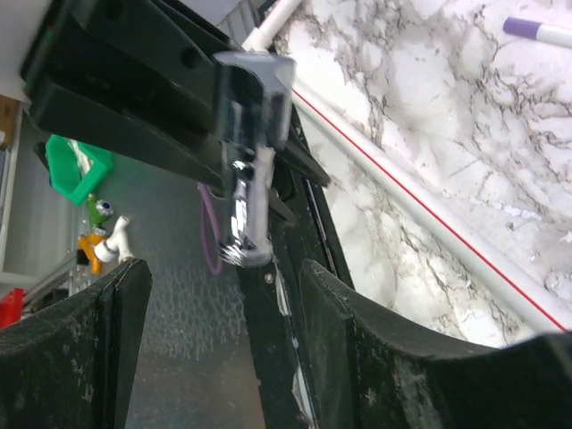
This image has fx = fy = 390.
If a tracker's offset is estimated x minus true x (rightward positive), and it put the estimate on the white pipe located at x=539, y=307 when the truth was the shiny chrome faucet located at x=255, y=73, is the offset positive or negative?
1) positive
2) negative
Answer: 1
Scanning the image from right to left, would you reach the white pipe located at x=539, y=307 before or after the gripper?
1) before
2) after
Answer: 1
